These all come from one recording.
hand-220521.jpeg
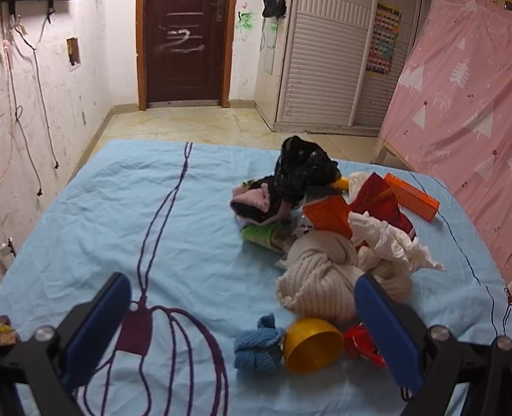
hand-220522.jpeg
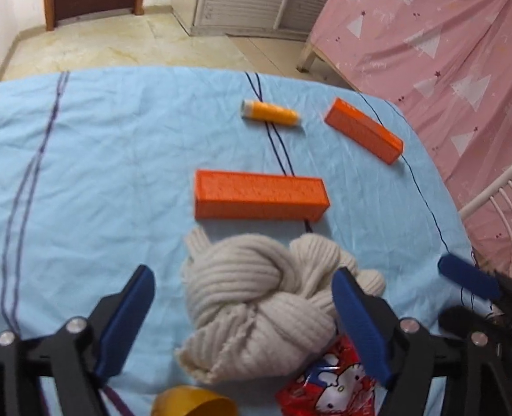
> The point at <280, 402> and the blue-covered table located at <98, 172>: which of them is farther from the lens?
blue-covered table located at <98, 172>
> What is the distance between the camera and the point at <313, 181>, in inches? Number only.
7.4
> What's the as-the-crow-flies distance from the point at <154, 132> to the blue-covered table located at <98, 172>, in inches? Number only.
2.3
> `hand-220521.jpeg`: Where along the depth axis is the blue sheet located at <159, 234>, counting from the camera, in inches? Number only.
9.7
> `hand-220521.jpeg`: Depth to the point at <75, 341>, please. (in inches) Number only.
2.3
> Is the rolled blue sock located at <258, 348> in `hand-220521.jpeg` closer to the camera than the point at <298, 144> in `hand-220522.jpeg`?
Yep
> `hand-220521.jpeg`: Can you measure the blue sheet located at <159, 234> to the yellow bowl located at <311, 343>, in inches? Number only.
6.6
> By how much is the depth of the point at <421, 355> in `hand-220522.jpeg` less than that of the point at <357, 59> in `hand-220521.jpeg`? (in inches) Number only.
74.4
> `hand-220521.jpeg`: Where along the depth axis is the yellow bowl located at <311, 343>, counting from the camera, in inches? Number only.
6.6
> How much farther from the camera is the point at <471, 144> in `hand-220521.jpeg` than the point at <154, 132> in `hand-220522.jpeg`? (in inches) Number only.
37.2
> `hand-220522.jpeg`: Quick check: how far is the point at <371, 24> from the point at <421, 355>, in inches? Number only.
68.7
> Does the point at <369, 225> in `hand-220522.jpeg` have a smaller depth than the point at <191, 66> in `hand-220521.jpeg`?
Yep
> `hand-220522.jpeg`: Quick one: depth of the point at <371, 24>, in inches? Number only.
48.3
